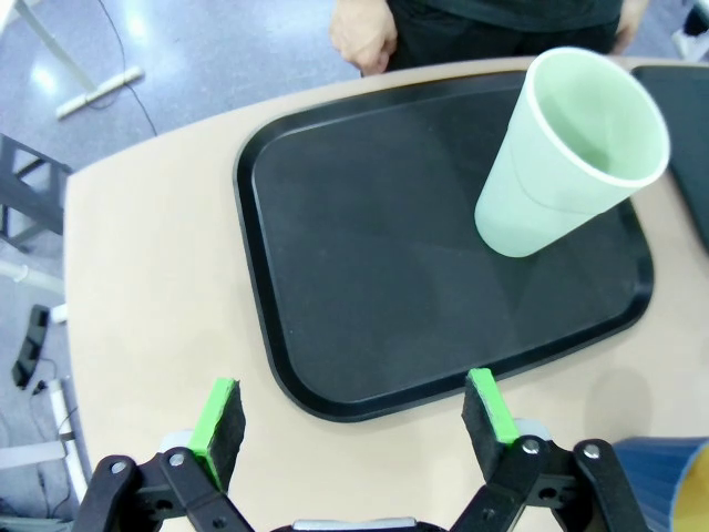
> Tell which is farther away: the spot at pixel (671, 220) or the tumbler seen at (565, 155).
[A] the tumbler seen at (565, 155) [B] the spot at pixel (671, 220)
B
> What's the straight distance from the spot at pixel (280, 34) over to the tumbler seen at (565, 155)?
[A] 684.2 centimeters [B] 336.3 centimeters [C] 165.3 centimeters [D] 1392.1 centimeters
C
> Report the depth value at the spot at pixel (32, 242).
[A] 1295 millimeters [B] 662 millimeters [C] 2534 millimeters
A
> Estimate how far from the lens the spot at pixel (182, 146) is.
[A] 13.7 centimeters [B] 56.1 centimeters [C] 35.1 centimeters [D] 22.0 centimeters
C
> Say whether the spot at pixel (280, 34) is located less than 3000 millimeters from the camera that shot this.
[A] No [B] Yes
B
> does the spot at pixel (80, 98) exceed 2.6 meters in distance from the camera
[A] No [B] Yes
A
